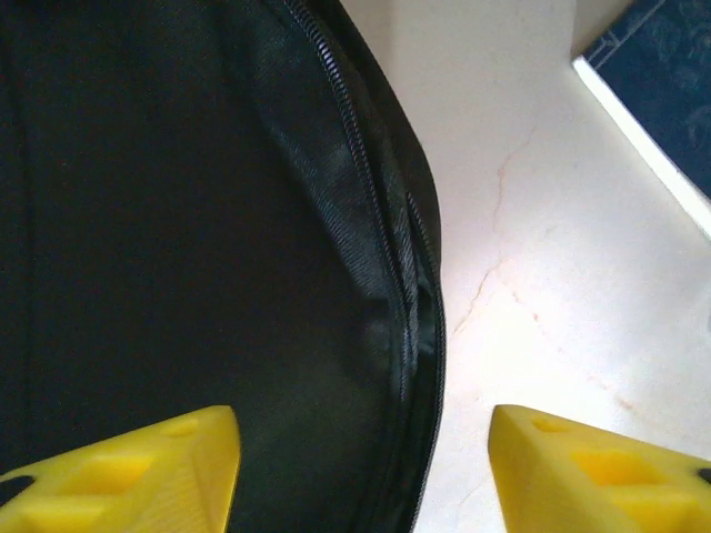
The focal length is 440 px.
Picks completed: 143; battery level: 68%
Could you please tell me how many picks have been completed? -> 143 picks have been completed.
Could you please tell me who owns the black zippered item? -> The photo can't tell me that.
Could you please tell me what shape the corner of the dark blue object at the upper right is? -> It is a squared, right-angled corner.
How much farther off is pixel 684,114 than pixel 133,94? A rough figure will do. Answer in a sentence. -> Behind pixel 133,94, at a greater camera distance, sits pixel 684,114, by 4 cm.
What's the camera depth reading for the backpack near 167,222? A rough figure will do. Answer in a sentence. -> The backpack near 167,222 lies at roughly 19 cm from the camera.
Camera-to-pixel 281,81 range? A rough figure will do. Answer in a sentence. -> Pixel 281,81 lies at roughly 19 cm from the camera.
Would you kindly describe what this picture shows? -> A black fabric item with a zipper lies on a pale, veined surface, with a dark blue object with a white edge at the upper right and two yellow gripper fingers at the bottom.
